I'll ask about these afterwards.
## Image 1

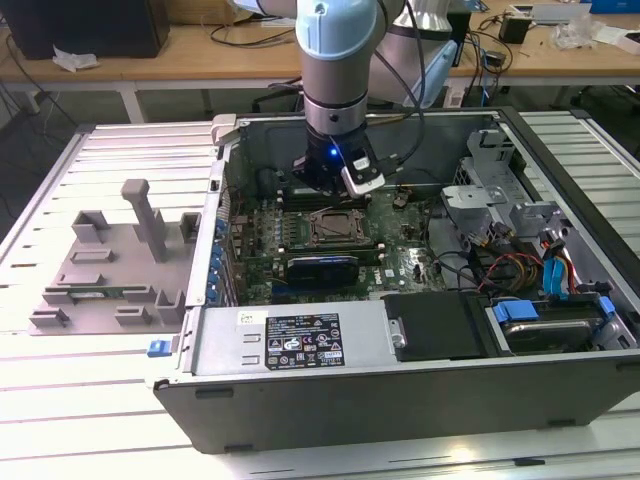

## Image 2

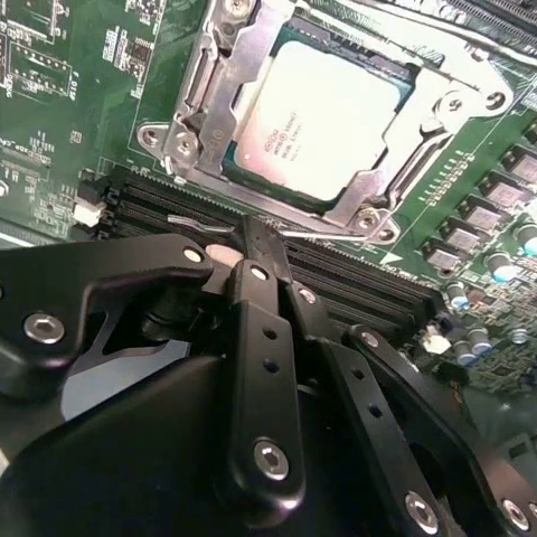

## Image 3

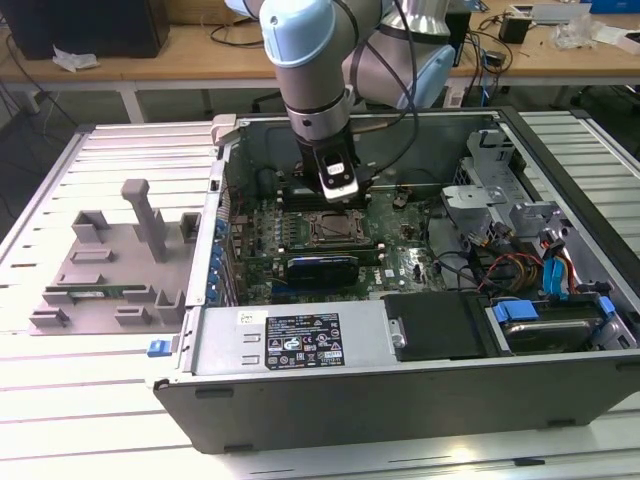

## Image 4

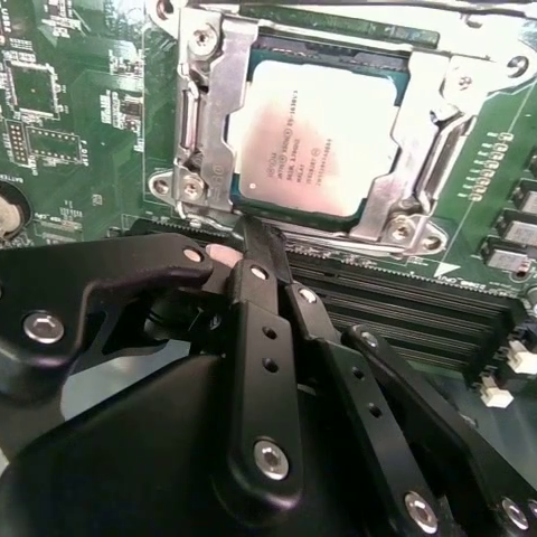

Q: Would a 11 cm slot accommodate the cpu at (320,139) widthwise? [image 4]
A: yes
